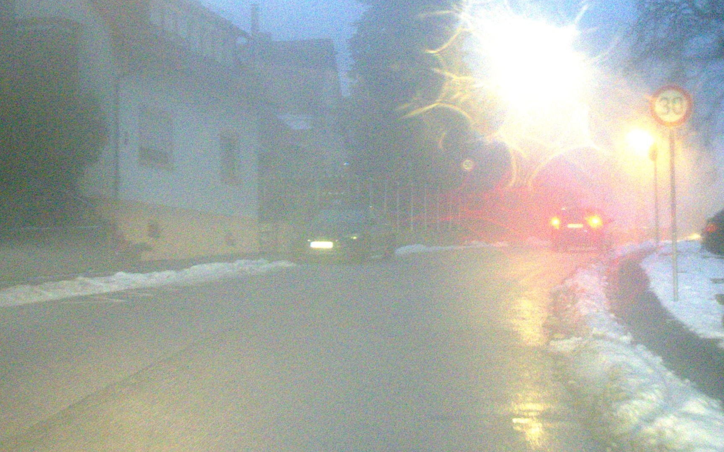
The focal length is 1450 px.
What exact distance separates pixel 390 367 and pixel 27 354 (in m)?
3.63

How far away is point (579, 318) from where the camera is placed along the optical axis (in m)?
17.5

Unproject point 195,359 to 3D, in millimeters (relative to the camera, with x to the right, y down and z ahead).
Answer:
(-1560, 1246, 13542)

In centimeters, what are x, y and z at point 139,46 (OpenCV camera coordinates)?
(-486, -390, 3148)

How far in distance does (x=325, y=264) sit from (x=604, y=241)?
14.7m

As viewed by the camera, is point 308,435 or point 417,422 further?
point 417,422

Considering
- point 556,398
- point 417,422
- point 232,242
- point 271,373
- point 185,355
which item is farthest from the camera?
point 232,242

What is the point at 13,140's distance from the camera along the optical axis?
80.6 feet

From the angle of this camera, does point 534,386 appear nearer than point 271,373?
Yes

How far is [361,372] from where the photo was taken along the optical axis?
41.5 feet

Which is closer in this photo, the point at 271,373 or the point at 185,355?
the point at 271,373

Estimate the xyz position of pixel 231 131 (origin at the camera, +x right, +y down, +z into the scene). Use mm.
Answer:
(-3440, -2481, 38039)

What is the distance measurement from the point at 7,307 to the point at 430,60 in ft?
143

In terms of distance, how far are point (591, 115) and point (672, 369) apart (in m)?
7.54

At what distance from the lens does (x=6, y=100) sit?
21.5 m

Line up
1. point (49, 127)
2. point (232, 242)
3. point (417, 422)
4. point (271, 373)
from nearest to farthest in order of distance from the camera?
1. point (417, 422)
2. point (271, 373)
3. point (49, 127)
4. point (232, 242)

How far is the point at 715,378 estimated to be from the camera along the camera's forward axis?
11981 mm

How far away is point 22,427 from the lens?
9.59m

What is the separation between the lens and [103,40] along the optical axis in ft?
105

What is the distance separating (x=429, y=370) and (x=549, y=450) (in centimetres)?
413

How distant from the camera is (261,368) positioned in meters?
12.9

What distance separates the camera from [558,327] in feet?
55.1

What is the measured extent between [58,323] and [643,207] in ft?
25.8
